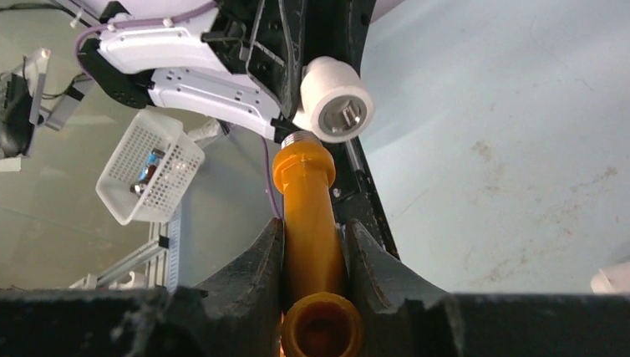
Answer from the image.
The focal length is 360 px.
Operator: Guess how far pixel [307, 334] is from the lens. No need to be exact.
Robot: Roughly 4 in from the viewpoint.
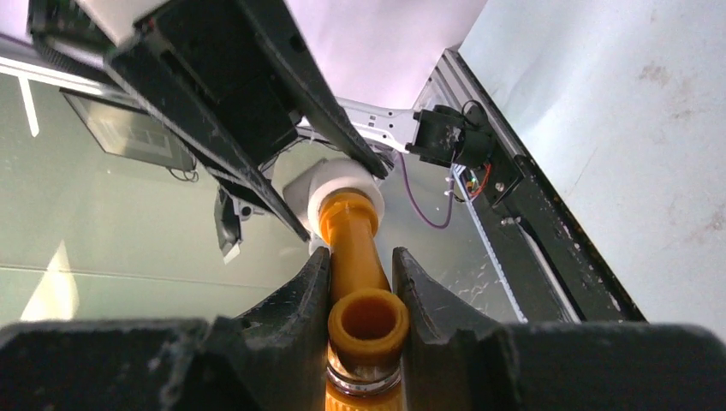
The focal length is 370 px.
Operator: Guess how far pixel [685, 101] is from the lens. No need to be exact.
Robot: Roughly 14 in from the viewpoint.
